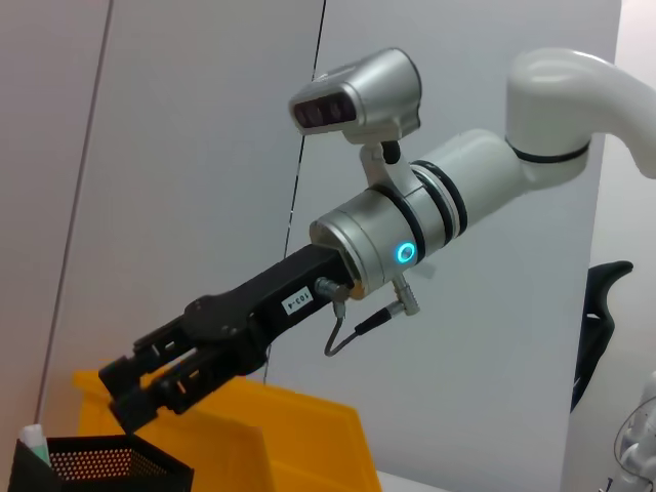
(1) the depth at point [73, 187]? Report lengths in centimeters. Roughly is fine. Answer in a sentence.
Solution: The depth of point [73, 187] is 52 centimeters.
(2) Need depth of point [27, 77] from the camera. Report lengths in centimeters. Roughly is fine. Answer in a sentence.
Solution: The range from the camera to point [27, 77] is 47 centimeters.
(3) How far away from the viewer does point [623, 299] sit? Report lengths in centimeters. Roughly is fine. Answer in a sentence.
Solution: From where the picture was taken, point [623, 299] is about 225 centimeters away.
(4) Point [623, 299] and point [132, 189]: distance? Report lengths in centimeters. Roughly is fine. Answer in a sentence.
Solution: In the real scene, point [623, 299] and point [132, 189] are separated by 210 centimeters, point to point.
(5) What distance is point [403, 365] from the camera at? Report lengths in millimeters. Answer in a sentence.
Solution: The estimated depth of point [403, 365] from the camera is 843 millimeters.
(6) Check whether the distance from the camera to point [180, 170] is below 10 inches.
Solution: Nope.
